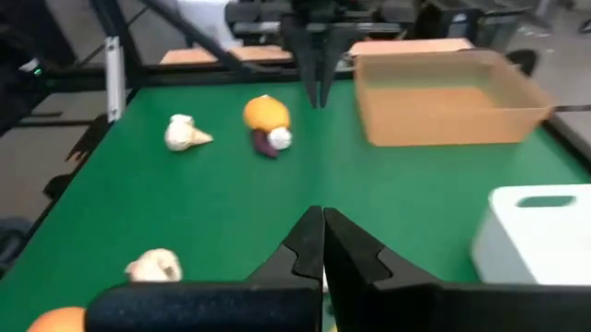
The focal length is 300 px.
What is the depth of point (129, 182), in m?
0.420
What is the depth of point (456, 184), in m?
0.396
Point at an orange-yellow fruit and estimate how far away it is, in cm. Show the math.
Position in the image: (265, 111)
Edge pixels: (245, 118), (286, 108)
Size in pixels = sqrt((286 - 245)^2 + (118 - 108)^2) = 42 px
True size: about 6.7 cm
Depth = focal length * true size / size in pixels = 300 * 6.7 / 42 = 47.9 cm
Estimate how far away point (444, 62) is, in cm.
54.0
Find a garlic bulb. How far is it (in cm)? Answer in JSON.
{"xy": [183, 136], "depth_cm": 45.1}
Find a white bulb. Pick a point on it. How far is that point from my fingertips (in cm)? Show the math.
Where the fingertips would meet: at (326, 218), depth: about 10.9 cm
White bulb: at (280, 135), depth: about 44.1 cm
Forward = object depth - fingertip depth = 44.1 - 10.9 = 33.2 cm
Right of the fingertips: about -3.6 cm
Down from the fingertips: about -6.7 cm
Total distance = sqrt(forward^2 + right^2 + down^2) = sqrt(33.2^2 + (-3.6)^2 + (-6.7)^2) = 34.1 cm
